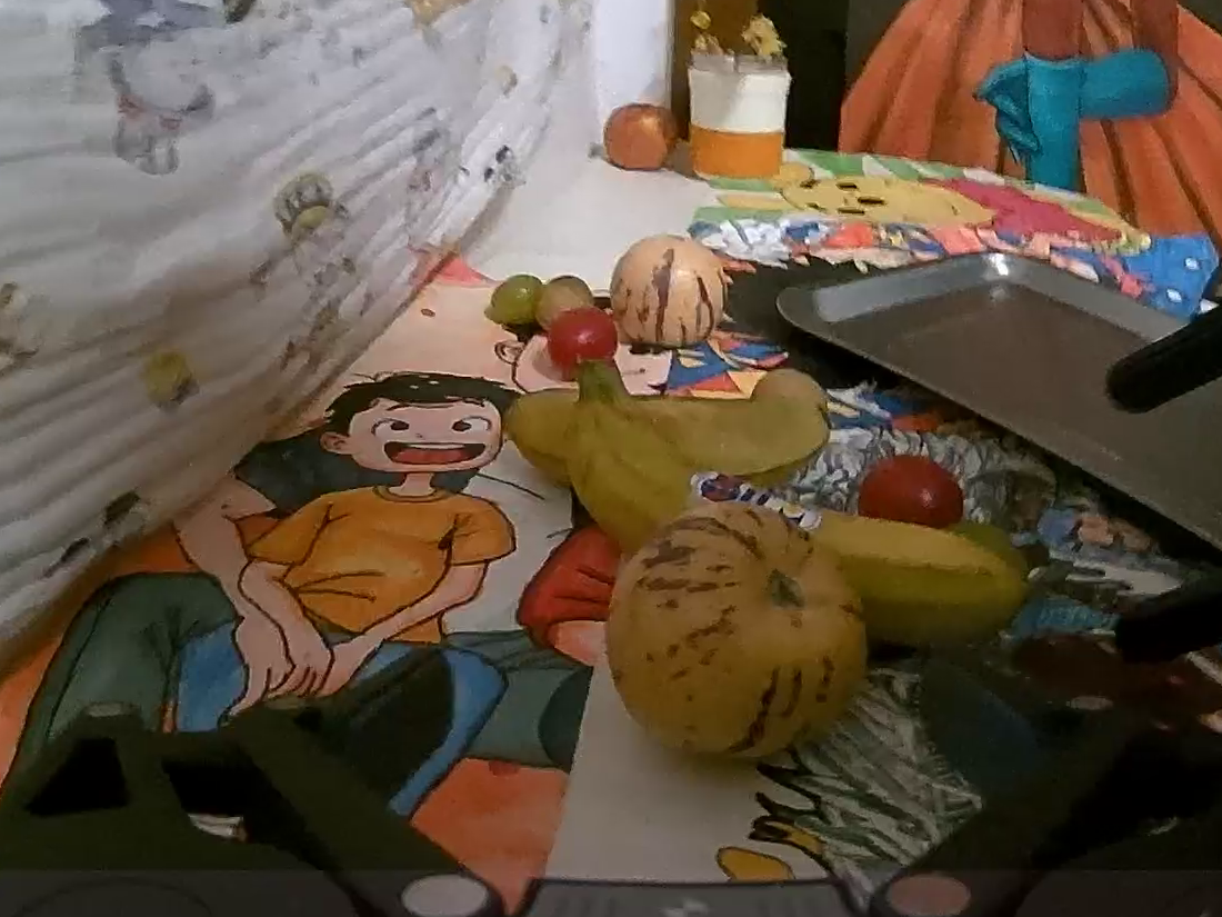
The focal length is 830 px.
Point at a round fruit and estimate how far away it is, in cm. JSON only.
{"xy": [639, 135], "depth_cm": 66.2}
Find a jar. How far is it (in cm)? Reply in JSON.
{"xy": [733, 122], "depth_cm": 62.5}
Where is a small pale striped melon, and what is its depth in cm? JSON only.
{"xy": [669, 295], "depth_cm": 34.3}
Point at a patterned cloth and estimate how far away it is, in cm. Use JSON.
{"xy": [122, 77], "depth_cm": 14.8}
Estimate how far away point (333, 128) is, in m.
0.25
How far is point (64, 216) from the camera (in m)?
0.14
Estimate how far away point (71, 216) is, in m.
0.14
